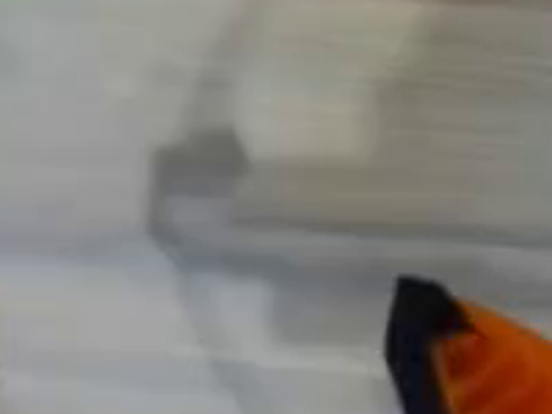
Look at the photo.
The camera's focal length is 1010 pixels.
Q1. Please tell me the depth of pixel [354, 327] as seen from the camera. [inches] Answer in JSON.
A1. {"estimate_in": 15.8}

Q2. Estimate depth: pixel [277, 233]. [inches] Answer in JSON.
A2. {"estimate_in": 15.6}

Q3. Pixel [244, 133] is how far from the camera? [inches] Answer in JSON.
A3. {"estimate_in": 15.3}

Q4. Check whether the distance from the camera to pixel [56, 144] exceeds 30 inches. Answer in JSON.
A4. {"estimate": false}

